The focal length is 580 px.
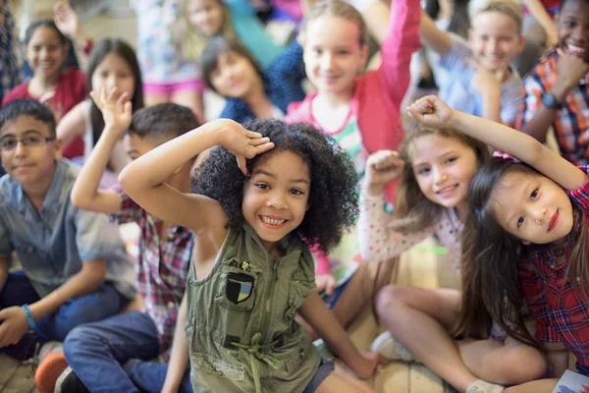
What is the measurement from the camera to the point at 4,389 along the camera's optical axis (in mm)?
1341

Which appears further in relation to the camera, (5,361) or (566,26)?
(566,26)

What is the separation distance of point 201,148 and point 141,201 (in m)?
0.15

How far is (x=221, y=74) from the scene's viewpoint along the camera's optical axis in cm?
204

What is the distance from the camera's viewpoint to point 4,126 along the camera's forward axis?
4.56ft

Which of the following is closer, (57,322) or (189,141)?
(189,141)

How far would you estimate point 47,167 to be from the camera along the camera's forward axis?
142cm

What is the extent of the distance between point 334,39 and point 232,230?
0.76m

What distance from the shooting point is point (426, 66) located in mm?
2311

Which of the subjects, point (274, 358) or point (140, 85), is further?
point (140, 85)

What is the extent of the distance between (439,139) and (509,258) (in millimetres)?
312

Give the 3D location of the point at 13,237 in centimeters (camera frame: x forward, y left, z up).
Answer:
(146, 71, -10)

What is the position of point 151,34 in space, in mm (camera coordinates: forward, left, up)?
(2436, 604, 683)

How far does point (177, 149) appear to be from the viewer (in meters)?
1.01

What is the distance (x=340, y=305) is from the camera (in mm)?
1541

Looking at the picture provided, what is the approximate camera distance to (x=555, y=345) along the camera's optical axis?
4.10ft

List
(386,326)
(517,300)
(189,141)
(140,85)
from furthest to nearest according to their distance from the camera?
(140,85)
(386,326)
(517,300)
(189,141)

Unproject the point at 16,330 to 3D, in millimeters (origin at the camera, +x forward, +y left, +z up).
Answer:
(1375, 664, -320)

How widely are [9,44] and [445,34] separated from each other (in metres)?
1.65

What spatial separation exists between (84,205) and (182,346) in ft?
1.24

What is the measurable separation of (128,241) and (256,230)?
0.96 meters

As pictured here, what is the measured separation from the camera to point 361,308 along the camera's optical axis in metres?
1.60

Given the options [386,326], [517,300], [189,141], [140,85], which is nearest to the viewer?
[189,141]
